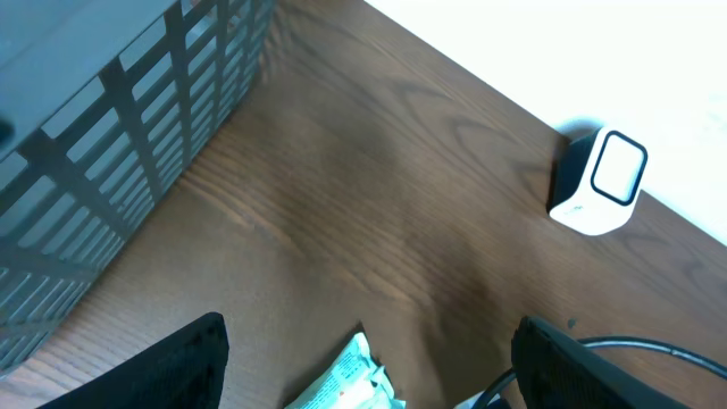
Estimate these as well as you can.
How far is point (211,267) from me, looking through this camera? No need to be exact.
About 34 cm
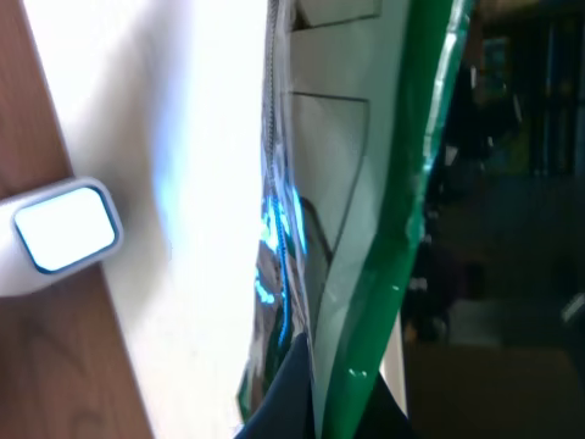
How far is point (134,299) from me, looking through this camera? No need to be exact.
About 54 cm
